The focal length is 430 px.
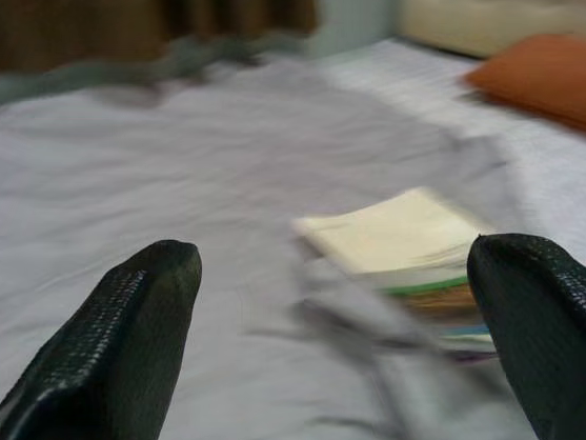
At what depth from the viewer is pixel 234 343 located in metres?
0.418

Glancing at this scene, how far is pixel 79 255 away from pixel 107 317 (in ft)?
1.737

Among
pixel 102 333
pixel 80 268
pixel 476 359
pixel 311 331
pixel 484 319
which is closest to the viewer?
pixel 102 333

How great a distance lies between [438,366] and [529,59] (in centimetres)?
76.6

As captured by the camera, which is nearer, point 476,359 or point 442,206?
point 476,359

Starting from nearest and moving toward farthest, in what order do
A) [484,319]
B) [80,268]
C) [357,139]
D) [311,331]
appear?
[484,319], [311,331], [80,268], [357,139]

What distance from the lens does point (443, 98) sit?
37.16 inches

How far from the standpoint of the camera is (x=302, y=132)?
82.0 cm

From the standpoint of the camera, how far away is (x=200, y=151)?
2.591ft

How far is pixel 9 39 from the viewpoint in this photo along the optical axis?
0.862 metres

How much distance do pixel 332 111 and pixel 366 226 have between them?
0.401 meters

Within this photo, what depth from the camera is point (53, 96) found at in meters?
0.936

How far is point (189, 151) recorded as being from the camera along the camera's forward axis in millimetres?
791

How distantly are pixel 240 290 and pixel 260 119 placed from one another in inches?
18.62

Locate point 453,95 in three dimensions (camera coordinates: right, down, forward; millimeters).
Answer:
(367, -284, 955)

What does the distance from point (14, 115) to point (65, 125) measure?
0.407 ft

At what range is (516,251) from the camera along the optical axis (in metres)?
0.082

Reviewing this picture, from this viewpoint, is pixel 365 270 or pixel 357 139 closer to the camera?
pixel 365 270

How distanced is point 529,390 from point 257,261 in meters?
0.444

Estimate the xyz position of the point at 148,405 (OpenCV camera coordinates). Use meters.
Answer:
(-0.025, 0.032, 0.073)

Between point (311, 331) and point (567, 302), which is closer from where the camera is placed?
point (567, 302)

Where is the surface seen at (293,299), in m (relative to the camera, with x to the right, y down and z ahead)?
(0.000, 0.084, 0.450)

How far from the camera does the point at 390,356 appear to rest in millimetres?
348
